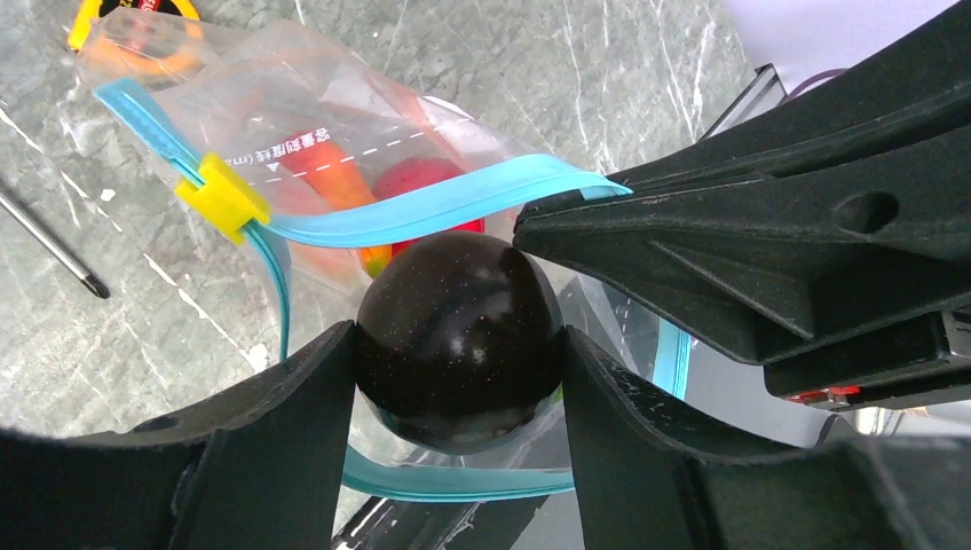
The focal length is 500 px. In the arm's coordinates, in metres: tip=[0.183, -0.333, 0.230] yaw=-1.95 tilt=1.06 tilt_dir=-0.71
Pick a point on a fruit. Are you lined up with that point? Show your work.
Fruit: pixel (459, 321)
Going straight down, the gripper lands at: (464, 336)
Error right in the picture ≈ -0.014 m
Error up in the picture ≈ 0.004 m
Picture right, in the arm's axes = (cos(yaw), sin(yaw)) = (cos(-1.95), sin(-1.95)) = (-0.370, -0.929)
Picture up, in the arm's axes = (-sin(yaw), cos(yaw)) = (0.929, -0.370)
Move = error right × picture right + error up × picture up = -0.014 × (-0.370, -0.929) + 0.004 × (0.929, -0.370) = (0.009, 0.012) m
Goal = tip + move = (0.183, -0.333) + (0.009, 0.012) = (0.192, -0.321) m
Distance to move = √(0.009² + 0.012²) = 0.015 m
Lined up (within 0.02 m)? 0.015 < 0.02, so yes
